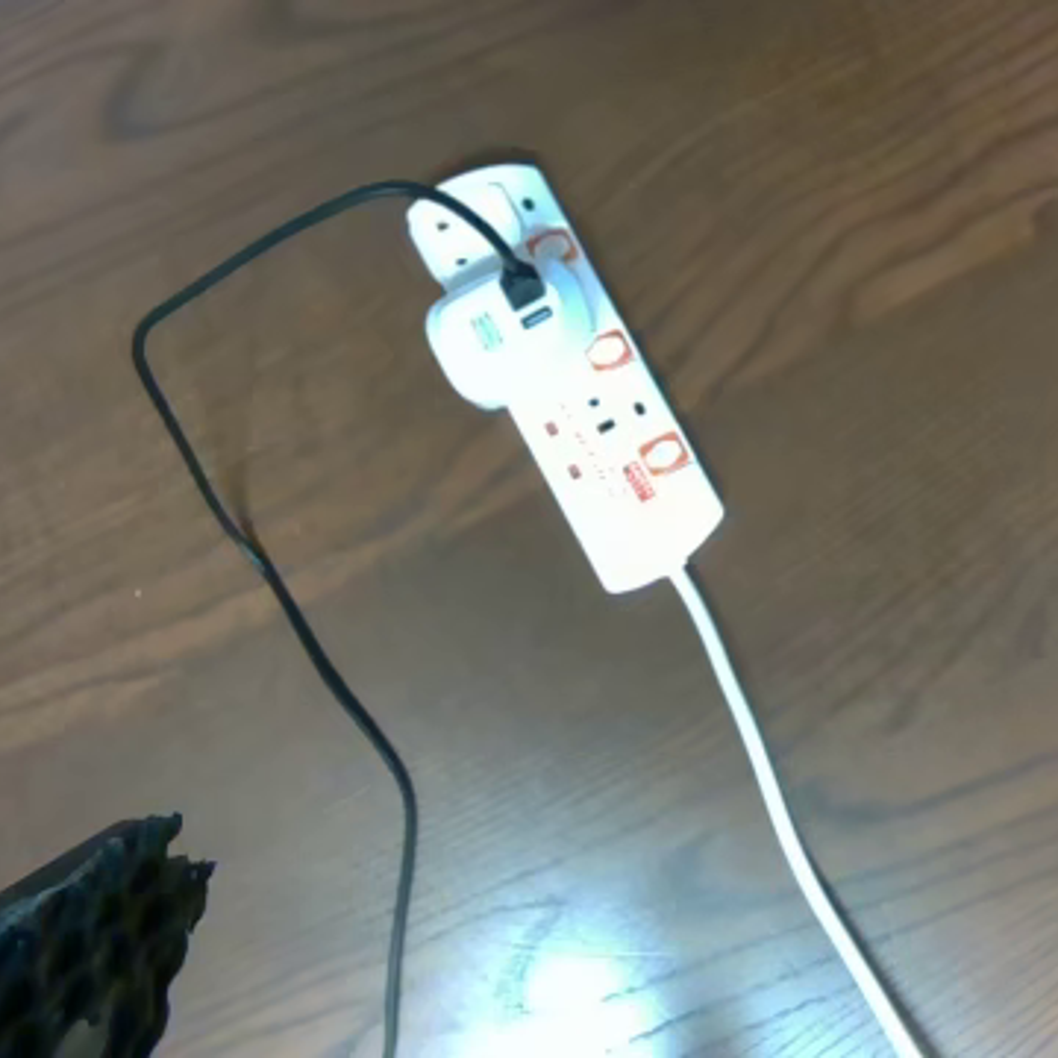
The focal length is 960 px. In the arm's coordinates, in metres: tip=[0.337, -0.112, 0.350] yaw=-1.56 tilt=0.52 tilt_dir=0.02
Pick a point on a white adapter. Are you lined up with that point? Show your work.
White adapter: at (542, 357)
Where the gripper would land: (629, 668)
Offset right in the image ~ -0.037 m
Offset up in the image ~ 0.134 m
Image right, in the arm's axes = (cos(yaw), sin(yaw)) = (cos(-1.56), sin(-1.56)) = (0.011, -1.000)
Image up, in the arm's axes = (-sin(yaw), cos(yaw)) = (1.000, 0.011)
Move = offset right * image right + offset up * image up = -0.037 * (0.011, -1.000) + 0.134 * (1.000, 0.011) = (0.134, 0.038) m
New position = tip + move = (0.337, -0.112) + (0.134, 0.038) = (0.471, -0.074) m
Length of the move = sqrt(0.134**2 + 0.038**2) = 0.139 m
Lined up (within 0.02 m)? 0.139 >= 0.02, so no
